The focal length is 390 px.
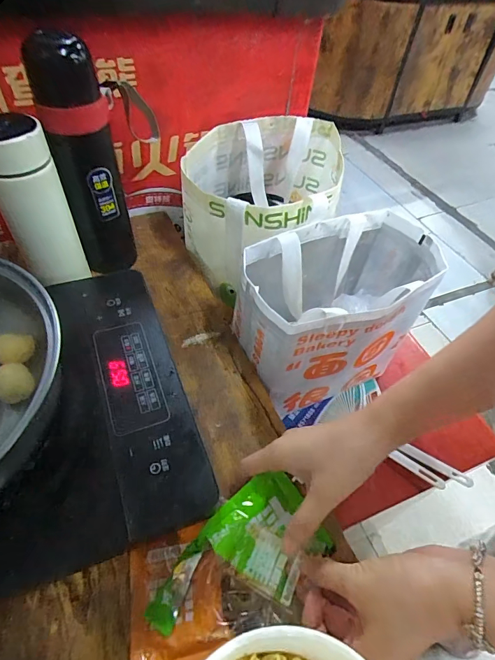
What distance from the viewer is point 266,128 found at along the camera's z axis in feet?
1.861

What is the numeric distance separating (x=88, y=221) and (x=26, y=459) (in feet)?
0.933

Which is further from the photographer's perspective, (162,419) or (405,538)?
(405,538)

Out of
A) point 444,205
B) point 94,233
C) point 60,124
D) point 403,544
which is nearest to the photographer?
point 60,124

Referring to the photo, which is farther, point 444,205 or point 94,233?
point 444,205

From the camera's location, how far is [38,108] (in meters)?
0.363

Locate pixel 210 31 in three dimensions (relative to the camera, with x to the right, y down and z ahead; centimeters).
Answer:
(-4.3, -34.1, 44.5)

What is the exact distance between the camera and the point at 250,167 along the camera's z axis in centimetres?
58.0

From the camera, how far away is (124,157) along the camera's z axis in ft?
1.749

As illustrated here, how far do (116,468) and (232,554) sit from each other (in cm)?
11.0

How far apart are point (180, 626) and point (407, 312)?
0.351 m

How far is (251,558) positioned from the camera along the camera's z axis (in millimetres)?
295

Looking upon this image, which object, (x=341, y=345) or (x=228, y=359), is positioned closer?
(x=341, y=345)

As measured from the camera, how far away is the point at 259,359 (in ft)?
1.362

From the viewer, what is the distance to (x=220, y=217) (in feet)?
1.473

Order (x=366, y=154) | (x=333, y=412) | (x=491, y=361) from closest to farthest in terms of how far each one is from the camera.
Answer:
(x=491, y=361)
(x=333, y=412)
(x=366, y=154)

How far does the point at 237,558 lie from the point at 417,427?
0.164 m

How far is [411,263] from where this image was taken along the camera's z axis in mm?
480

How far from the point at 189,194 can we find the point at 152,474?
320 millimetres

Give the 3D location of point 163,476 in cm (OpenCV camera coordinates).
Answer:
(-6.6, 11.5, 30.6)

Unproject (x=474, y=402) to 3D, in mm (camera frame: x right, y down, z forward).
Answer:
(160, 51, 275)

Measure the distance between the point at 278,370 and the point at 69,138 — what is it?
310mm

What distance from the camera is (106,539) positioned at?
28.8 cm
